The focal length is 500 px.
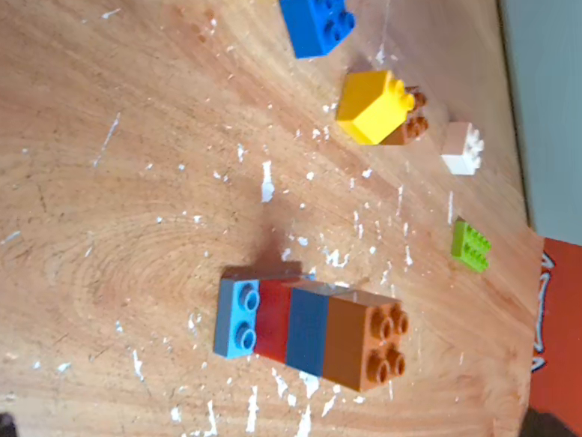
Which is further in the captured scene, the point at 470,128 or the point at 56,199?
the point at 470,128

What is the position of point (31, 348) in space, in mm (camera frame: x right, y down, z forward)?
(-86, 39, 167)

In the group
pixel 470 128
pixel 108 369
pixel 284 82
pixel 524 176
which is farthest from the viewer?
pixel 524 176

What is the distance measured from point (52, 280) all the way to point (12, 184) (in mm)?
34

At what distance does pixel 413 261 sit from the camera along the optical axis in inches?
15.82

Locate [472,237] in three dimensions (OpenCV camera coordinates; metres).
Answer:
(0.163, 0.013, 0.472)

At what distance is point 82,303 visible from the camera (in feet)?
0.591

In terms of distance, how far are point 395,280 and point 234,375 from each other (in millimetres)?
169

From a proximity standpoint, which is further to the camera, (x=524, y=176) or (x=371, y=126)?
(x=524, y=176)

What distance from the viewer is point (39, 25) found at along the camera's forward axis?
155mm

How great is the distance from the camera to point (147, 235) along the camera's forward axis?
0.653ft

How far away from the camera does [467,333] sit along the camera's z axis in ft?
1.674

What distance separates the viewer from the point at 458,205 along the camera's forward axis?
471 mm

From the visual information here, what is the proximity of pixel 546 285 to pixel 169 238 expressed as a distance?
73.0 cm

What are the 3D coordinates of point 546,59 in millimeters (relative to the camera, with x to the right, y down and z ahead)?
(263, -156, 520)

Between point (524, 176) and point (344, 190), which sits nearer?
point (344, 190)

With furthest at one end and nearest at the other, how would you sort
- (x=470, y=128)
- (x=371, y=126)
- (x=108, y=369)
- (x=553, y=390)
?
(x=553, y=390) → (x=470, y=128) → (x=371, y=126) → (x=108, y=369)

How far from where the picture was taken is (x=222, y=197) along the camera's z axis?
230 millimetres

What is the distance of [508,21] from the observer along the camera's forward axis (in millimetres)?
524

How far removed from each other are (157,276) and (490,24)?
0.453 m

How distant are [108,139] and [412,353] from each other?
0.308 m

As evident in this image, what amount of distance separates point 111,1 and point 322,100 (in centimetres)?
14.2

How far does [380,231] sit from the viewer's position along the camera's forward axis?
1.168 feet
